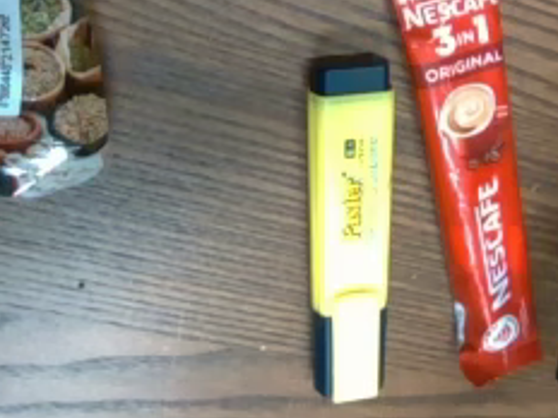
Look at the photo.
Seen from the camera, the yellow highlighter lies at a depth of 22.4 cm.
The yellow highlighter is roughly 2.4 cm across.
